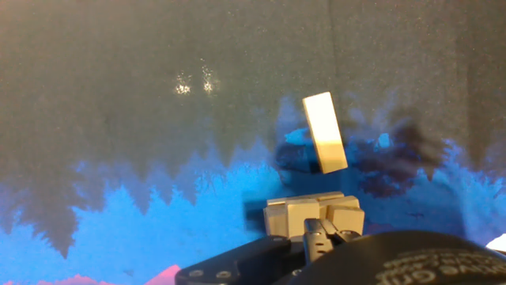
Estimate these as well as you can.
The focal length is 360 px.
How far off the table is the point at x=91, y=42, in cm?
Its height is 0.0 cm.
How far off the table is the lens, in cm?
The camera is at 35.1 cm.
